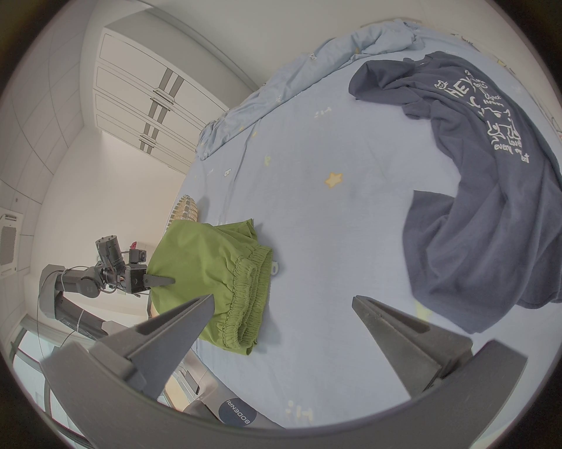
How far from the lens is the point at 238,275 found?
224 mm

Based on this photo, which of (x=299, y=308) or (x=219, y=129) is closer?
(x=299, y=308)

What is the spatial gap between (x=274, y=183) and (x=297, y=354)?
338mm

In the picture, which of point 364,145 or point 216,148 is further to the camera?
point 216,148

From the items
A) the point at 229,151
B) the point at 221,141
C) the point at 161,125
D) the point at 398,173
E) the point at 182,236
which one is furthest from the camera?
the point at 161,125

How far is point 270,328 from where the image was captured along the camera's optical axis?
8.91 inches

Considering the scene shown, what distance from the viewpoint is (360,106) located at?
10.65 inches

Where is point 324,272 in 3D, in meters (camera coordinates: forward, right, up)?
(0.210, 0.064, -0.068)

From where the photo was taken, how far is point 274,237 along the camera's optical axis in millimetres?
292

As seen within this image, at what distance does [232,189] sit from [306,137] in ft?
0.909

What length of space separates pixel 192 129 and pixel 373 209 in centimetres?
181.3

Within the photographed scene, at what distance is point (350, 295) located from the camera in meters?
0.175

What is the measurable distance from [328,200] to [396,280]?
0.158 meters

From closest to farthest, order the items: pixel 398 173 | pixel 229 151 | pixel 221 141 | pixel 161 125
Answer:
pixel 398 173 < pixel 229 151 < pixel 221 141 < pixel 161 125

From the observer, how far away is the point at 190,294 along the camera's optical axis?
0.238 metres

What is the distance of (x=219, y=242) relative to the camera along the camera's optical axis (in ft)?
0.825

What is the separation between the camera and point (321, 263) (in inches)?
8.57

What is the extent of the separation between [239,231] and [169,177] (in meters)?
2.800

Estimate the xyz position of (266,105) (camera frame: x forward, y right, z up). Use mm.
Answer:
(555, -61, 523)

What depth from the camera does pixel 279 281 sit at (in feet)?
0.823

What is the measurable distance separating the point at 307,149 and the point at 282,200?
0.138 metres

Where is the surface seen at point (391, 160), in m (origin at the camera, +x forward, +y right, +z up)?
(0.198, 0.177, 0.102)

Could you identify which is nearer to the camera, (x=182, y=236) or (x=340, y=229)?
(x=340, y=229)
